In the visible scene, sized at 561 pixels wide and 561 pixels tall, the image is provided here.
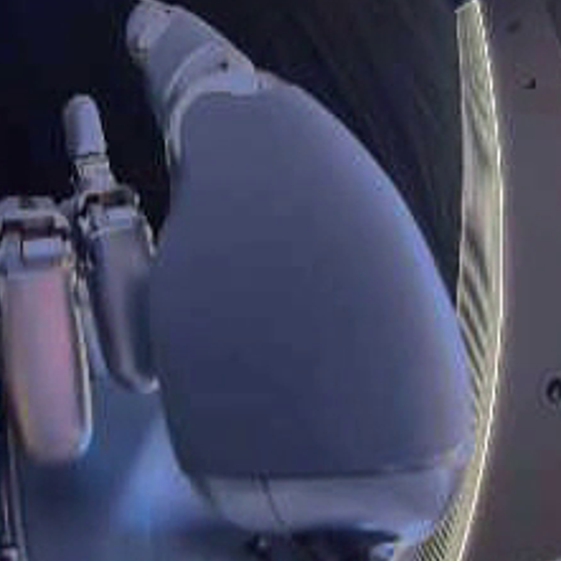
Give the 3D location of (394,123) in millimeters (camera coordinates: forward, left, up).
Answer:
(1312, -481, 476)

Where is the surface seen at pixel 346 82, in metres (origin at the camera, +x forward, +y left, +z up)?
(1.103, -0.250, 0.526)

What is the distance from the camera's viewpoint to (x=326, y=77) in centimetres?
102.9

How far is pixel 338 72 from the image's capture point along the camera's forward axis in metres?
1.078

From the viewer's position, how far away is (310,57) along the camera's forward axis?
983 mm

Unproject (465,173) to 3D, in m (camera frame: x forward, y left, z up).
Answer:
(1.753, -1.031, 0.396)

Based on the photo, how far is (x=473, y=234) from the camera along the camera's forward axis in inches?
63.98

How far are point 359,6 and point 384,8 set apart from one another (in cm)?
24.9

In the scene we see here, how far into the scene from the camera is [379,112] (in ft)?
4.058

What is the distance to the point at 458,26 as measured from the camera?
2.165 metres

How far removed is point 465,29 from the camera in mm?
2121

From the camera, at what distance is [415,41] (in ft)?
5.114

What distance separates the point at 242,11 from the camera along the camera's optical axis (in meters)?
0.799
